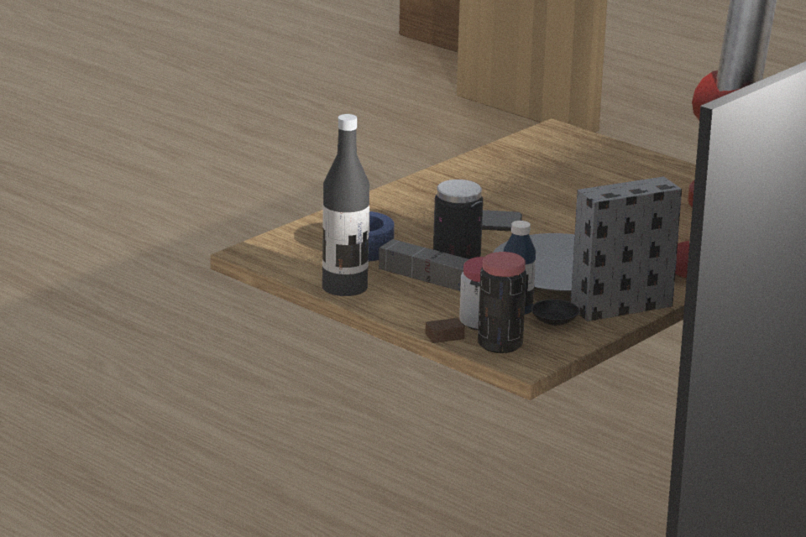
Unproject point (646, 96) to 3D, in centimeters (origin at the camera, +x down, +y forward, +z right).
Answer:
(-51.5, 701.9, 72.8)

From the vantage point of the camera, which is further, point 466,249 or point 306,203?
point 306,203

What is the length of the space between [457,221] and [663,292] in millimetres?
373

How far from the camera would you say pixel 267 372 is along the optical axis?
5282mm

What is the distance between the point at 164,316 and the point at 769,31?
6.308 feet

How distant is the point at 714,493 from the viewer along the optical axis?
3.54 meters

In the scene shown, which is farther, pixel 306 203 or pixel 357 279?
pixel 306 203

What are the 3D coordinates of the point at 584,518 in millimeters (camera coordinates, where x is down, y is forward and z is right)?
(503, 4722, 365)

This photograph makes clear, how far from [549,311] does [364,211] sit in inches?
13.53

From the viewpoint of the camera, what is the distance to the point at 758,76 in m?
4.16

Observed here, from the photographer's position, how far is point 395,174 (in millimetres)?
6398

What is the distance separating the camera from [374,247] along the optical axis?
13.153 ft

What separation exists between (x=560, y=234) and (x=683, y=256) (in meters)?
0.24

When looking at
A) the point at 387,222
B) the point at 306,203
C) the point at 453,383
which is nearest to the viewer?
the point at 387,222

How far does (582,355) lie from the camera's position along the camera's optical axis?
3706 mm

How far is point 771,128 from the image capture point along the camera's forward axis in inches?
131.85

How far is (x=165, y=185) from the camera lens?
20.604 feet
